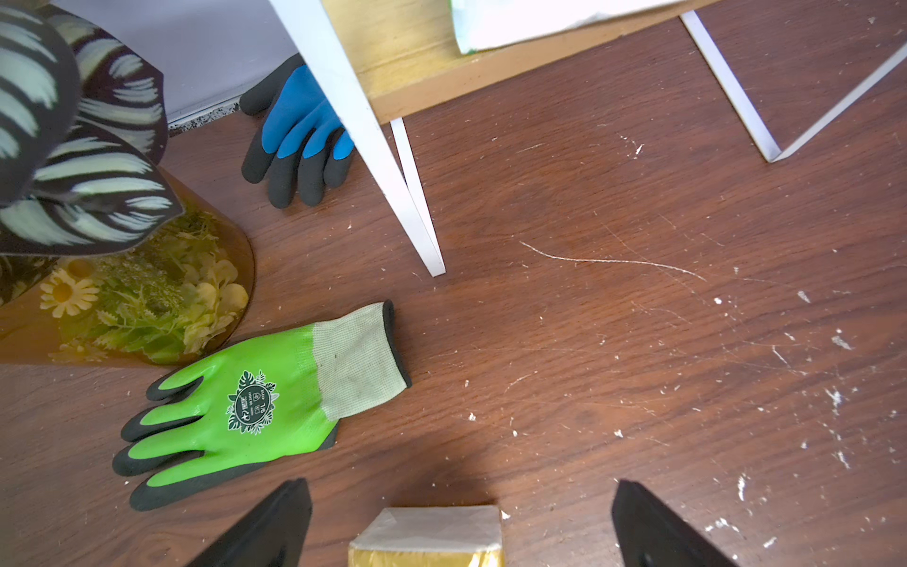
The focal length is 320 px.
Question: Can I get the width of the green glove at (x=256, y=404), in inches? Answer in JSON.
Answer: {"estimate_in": 4}

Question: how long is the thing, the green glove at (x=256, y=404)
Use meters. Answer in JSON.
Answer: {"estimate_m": 0.23}

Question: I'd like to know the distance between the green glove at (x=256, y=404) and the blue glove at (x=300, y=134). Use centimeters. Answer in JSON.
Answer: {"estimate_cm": 22}

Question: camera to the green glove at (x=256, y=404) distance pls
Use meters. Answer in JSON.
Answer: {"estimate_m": 0.25}

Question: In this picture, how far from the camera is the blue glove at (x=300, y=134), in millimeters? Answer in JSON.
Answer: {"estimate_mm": 282}

